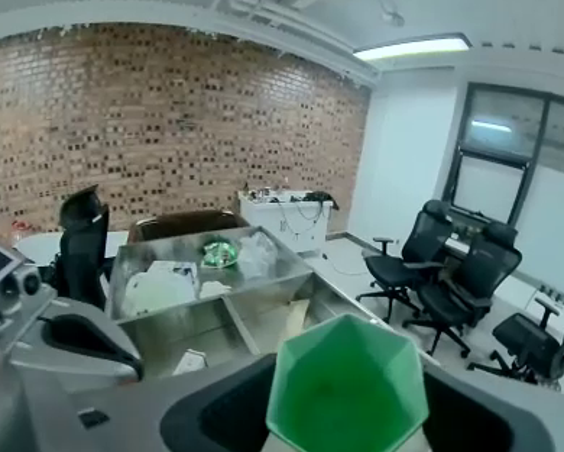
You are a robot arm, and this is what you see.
A string stretched from point [323, 254] to point [187, 225] would measure 2.33 m.
The depth of point [187, 225] is 0.94 m.
The scene depth at point [162, 278] is 0.46 m.
The range from the camera to point [169, 126] is 2.12 m.
The camera is separated from point [457, 306] by 1.25 m.
